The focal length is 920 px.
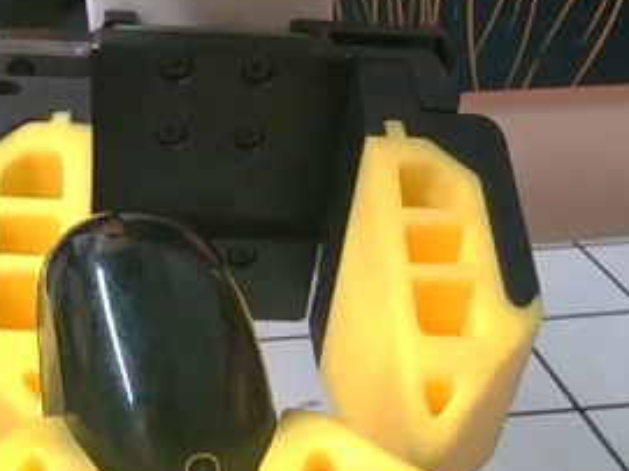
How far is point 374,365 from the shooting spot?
152 millimetres

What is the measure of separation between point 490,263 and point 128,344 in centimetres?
8.2

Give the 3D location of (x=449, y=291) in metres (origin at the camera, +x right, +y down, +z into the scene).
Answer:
(0.021, 0.008, 0.152)

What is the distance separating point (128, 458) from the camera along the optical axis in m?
0.082

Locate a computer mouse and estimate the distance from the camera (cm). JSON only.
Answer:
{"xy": [138, 365], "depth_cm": 8.5}

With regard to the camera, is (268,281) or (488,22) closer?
(268,281)

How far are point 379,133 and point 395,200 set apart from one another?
15mm

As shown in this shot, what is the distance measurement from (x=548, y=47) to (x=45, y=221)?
728 mm

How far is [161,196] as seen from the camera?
0.189 m

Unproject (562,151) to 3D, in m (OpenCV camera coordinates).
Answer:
(0.217, -0.076, 0.857)

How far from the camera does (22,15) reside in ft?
0.800

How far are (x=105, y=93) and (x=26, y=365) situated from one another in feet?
0.215

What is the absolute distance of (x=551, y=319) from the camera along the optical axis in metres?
0.702

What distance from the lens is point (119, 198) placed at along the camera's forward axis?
0.187 metres

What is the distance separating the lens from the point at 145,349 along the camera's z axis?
8.6 cm

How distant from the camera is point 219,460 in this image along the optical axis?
8.3 cm

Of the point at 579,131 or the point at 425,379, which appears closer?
the point at 425,379

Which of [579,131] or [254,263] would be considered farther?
[579,131]
